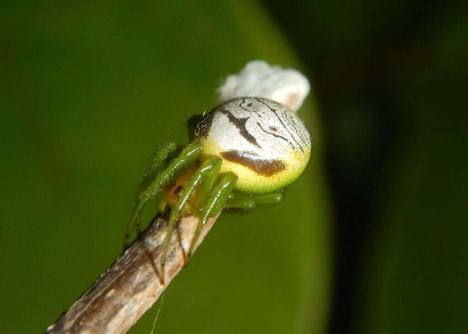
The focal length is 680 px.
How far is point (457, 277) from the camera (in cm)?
4.3
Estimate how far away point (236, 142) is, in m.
0.036
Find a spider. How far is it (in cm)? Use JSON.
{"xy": [226, 164], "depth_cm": 3.6}
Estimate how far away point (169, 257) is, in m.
0.033
